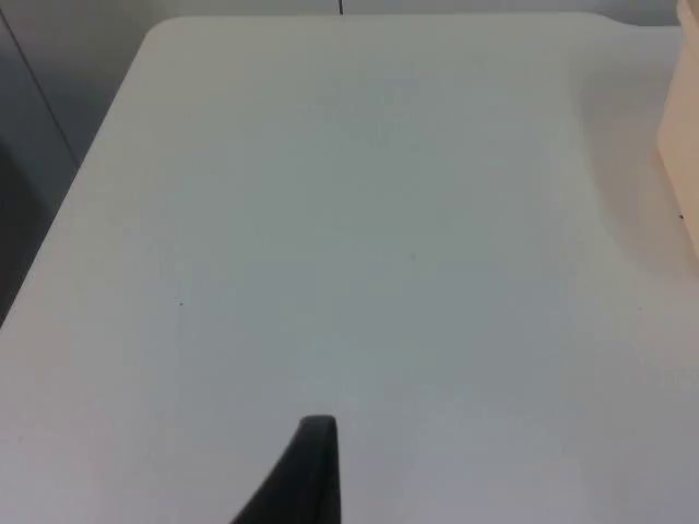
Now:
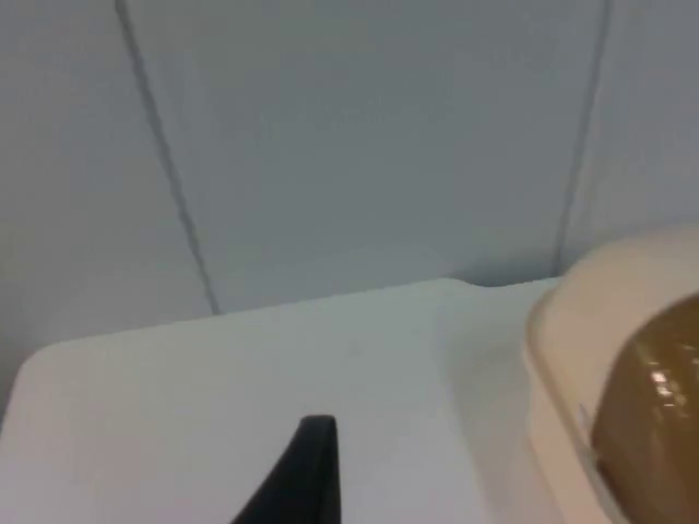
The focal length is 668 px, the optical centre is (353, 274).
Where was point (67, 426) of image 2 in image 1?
[190, 78]
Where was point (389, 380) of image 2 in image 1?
[512, 86]
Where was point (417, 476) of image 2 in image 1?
[527, 161]
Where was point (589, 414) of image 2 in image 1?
out of view
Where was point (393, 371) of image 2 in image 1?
[518, 80]
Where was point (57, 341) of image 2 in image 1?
[188, 17]
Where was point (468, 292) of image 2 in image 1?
[612, 28]
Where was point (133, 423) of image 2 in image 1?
[252, 84]
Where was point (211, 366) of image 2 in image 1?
[332, 54]
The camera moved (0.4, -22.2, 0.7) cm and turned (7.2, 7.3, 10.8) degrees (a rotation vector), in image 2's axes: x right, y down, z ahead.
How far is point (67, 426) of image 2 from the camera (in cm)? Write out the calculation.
In image 1: (190, 78)
Lens distortion: small
Corrected for the turn = (190, 78) rotated by (-7.2, -7.3, -10.8) degrees = (75, 202)
Parallax in y = 202 - 426 = -224 px
Pixels from centre = 202 - 274 = -72 px
Depth = (focal length × move down - pixels from centre × move ahead) / parallax = (668 × (-22.2) - (-72) × 0.7) / (-224) = (-14829.6 - (-50.4)) / (-224) = -14779.2 / (-224) = 66.0 cm
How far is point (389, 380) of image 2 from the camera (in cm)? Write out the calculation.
In image 1: (512, 86)
Lens distortion: small
Corrected for the turn = (512, 86) rotated by (-7.2, -7.3, -10.8) degrees = (393, 159)
Parallax in y = 159 - 380 = -221 px
Pixels from centre = 159 - 274 = -115 px
Depth = (focal length × move down - pixels from centre × move ahead) / parallax = (668 × (-22.2) - (-115) × 0.7) / (-221) = (-14829.6 - (-80.5)) / (-221) = -14749.1 / (-221) = 66.7 cm
